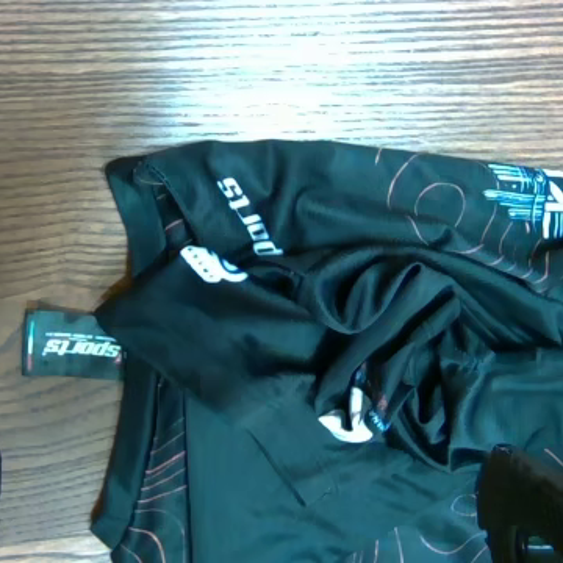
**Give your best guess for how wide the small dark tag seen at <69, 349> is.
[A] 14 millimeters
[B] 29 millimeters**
B

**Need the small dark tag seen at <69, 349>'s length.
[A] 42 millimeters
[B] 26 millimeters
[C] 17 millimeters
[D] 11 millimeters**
A

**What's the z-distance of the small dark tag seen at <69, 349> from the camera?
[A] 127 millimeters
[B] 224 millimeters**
B

